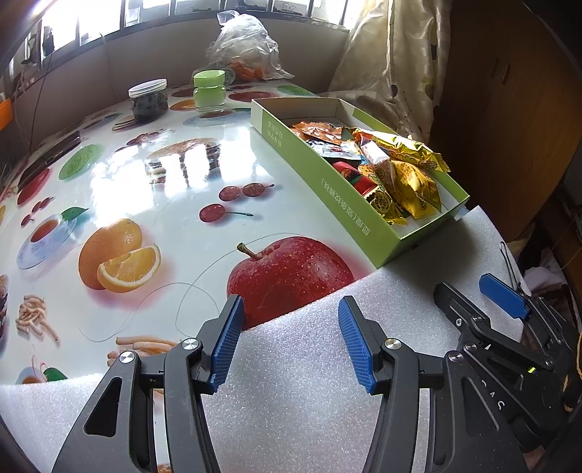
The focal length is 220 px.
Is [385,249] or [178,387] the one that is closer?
[178,387]

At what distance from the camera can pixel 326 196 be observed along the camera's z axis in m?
0.18

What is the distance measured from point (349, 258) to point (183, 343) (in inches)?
4.82

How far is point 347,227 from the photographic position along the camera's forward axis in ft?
0.56

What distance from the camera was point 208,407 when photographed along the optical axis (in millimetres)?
84

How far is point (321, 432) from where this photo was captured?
8.2cm

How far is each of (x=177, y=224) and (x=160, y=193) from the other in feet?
0.15

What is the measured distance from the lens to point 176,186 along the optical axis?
0.591ft

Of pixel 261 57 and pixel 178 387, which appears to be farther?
pixel 261 57

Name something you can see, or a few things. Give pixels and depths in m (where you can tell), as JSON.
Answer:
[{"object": "plastic bag", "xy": [244, 47]}, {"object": "table", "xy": [164, 182], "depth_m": 0.181}, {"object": "green cardboard box", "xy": [327, 189], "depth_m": 0.175}, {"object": "green-lidded jar", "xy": [209, 91], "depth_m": 0.272}, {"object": "white foam sheet", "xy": [309, 382], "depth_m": 0.099}]

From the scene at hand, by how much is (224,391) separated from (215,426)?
0.067 ft

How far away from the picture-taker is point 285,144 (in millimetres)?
206

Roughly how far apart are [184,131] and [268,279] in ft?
0.79

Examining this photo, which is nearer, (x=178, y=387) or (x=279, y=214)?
(x=178, y=387)

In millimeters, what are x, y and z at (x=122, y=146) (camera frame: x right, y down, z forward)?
(-229, -133, 220)

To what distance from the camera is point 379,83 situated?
55.8 centimetres

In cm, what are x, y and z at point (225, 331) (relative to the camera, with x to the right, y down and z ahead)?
(-2.6, 3.5, 8.4)

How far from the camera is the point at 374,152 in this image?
0.19 m
